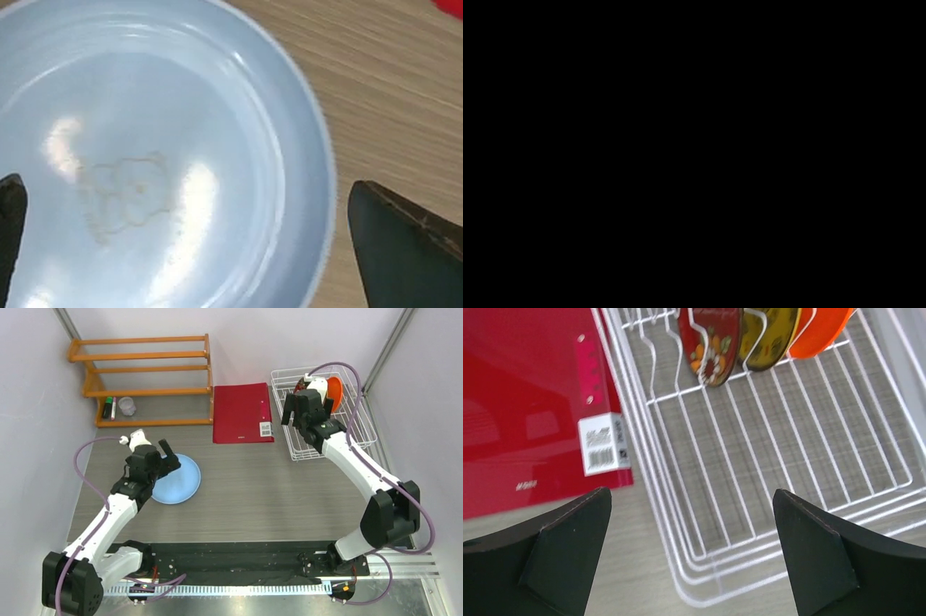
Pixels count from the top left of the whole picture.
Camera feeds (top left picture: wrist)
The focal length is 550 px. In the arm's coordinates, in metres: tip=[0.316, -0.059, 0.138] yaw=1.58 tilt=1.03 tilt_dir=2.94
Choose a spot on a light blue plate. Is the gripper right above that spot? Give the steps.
Light blue plate: at (106, 203)
Going straight down, the gripper lands at: (113, 187)
Error right in the picture ≈ -0.003 m
Error up in the picture ≈ -0.007 m
Picture right, in the arm's axes = (cos(yaw), sin(yaw)) = (cos(1.58), sin(1.58)) = (-0.009, 1.000)
Picture up, in the arm's axes = (-sin(yaw), cos(yaw)) = (-1.000, -0.009)
Move = error right * picture right + error up * picture up = -0.003 * (-0.009, 1.000) + (-0.007) * (-1.000, -0.009) = (0.007, -0.003) m
Goal = tip + move = (0.316, -0.059) + (0.007, -0.003) = (0.323, -0.062) m
Distance to move = sqrt(0.007^2 + (-0.003)^2) = 0.008 m
Lined up (within 0.02 m)? 0.008 < 0.02, so yes
